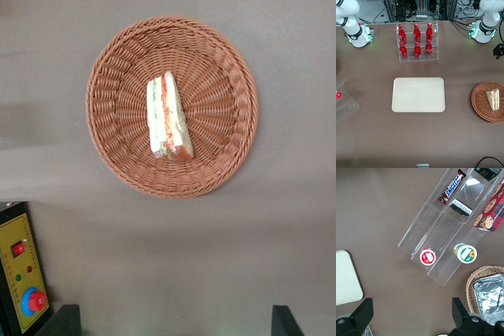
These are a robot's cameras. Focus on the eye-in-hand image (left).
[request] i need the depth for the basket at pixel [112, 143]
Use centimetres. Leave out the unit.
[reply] 59
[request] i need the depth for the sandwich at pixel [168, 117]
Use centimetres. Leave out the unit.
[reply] 51
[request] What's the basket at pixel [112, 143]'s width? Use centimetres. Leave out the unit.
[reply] 29
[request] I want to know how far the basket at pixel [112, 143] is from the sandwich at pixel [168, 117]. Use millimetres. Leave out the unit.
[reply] 138
